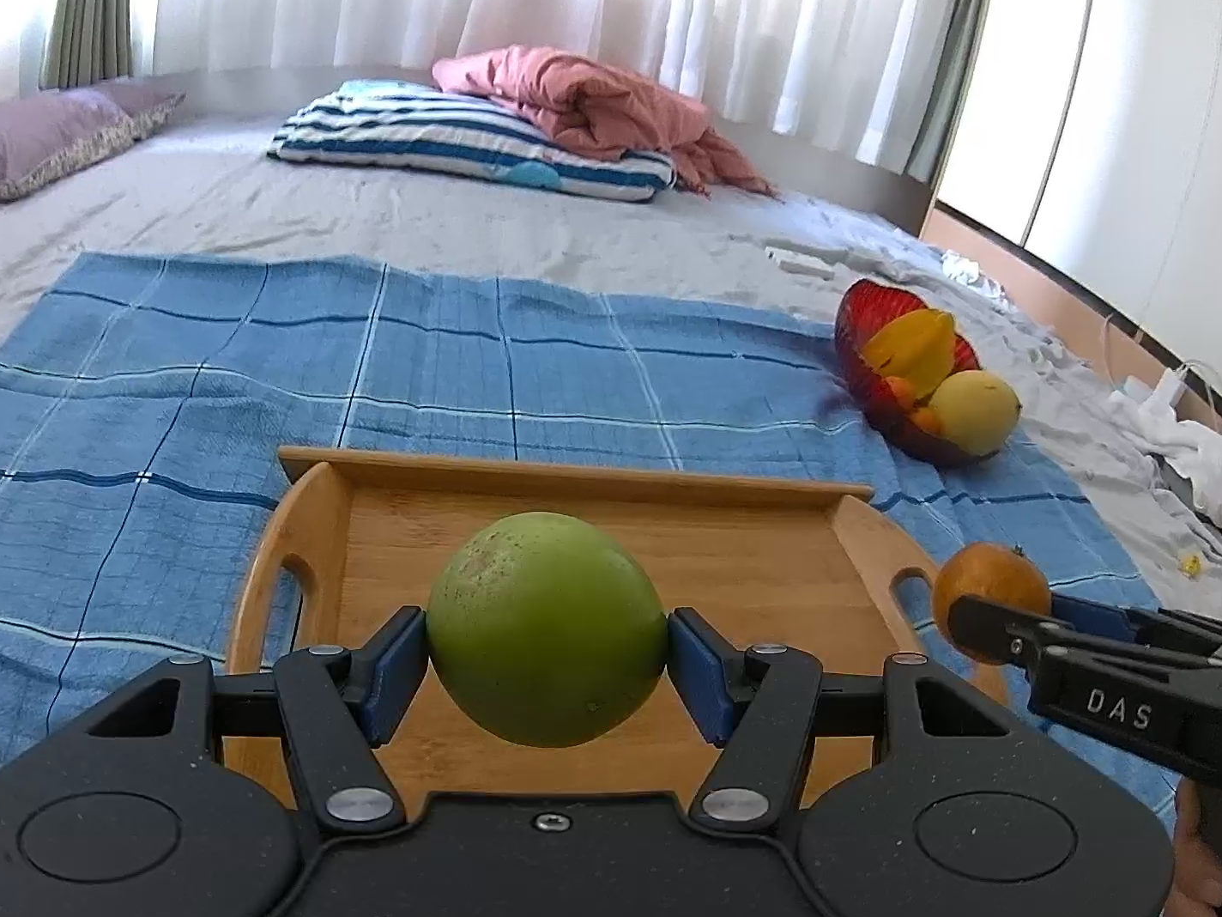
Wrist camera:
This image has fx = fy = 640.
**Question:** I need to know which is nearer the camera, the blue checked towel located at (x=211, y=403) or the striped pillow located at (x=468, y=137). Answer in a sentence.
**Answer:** It's the blue checked towel.

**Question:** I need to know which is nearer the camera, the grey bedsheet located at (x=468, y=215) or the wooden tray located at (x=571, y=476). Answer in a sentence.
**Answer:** It's the wooden tray.

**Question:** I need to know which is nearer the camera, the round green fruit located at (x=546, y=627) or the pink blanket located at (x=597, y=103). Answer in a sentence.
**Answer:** It's the round green fruit.

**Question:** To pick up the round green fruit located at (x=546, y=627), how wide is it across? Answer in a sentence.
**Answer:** That'd be about 5.3 centimetres.

